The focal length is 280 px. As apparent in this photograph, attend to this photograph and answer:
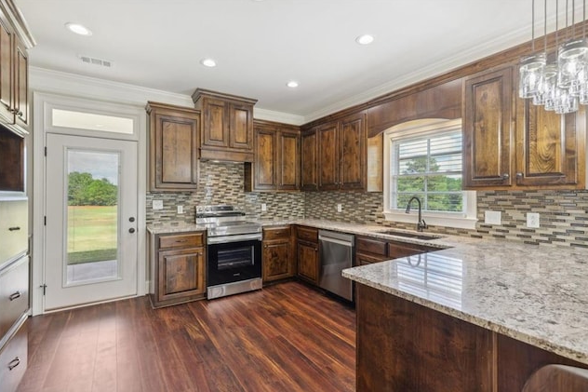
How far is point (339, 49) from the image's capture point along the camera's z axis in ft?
8.84

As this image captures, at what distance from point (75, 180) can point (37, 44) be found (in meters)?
1.45

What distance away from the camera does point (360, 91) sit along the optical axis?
3.83 metres

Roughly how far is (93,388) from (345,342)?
193cm

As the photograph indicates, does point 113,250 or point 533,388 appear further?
point 113,250

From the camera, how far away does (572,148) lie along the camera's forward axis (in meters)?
1.91

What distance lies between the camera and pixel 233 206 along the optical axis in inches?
176

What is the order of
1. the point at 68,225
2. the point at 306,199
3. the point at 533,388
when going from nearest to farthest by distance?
the point at 533,388
the point at 68,225
the point at 306,199

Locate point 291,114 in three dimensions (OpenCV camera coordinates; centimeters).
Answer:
(-4, -143, 497)

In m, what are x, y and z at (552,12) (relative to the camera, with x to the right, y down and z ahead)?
(1.90, -1.35, 2.10)

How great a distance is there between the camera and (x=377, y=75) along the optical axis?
3300 millimetres

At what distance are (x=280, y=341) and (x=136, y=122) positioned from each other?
319cm

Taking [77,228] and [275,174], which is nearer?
[77,228]

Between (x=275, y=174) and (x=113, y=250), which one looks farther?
(x=275, y=174)

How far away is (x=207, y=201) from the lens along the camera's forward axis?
422 centimetres

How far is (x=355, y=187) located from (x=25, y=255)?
10.7ft

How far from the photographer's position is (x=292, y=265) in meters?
4.28

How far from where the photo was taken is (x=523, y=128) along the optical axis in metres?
2.14

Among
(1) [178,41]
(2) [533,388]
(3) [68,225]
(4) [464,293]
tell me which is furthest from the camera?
(3) [68,225]

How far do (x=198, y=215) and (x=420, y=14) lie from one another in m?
3.44

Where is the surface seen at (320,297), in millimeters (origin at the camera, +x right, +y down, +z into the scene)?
(341, 1302, 3655)

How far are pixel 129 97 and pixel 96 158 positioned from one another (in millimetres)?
876

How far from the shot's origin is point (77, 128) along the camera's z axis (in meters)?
3.37
